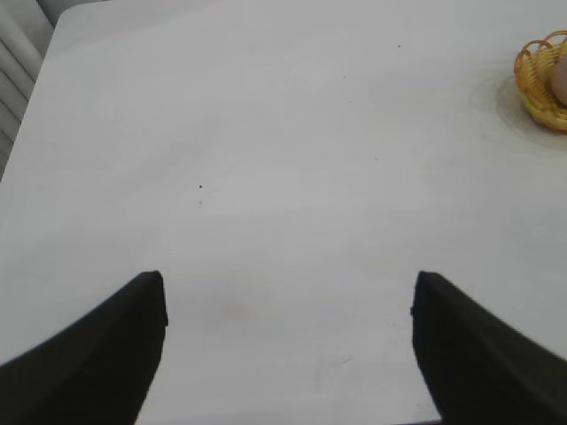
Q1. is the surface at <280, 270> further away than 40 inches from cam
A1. No

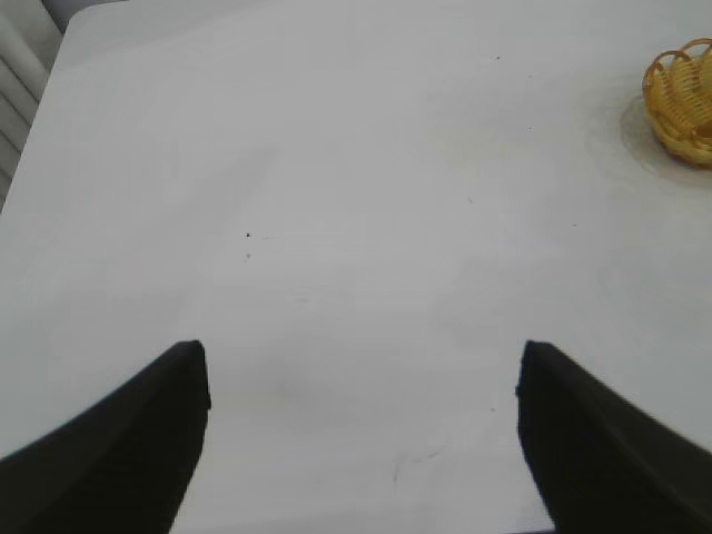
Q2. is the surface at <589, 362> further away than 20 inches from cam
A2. No

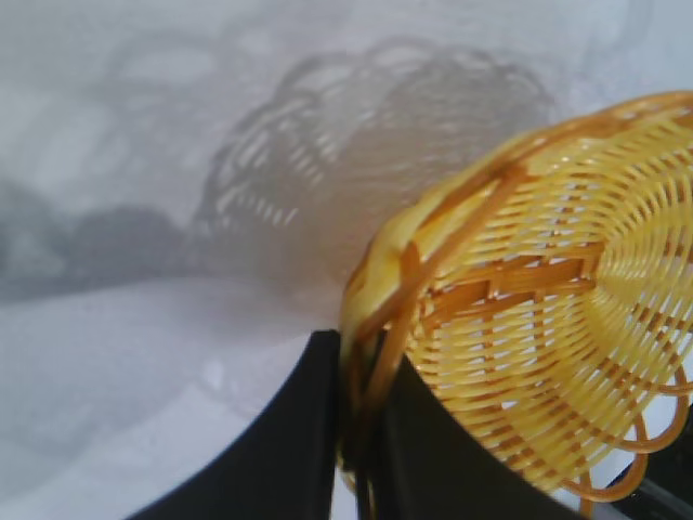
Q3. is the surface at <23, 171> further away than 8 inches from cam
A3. No

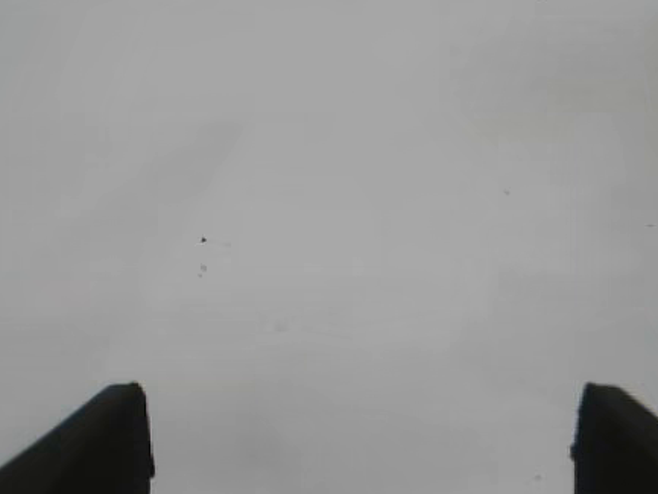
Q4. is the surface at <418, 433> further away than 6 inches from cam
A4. Yes

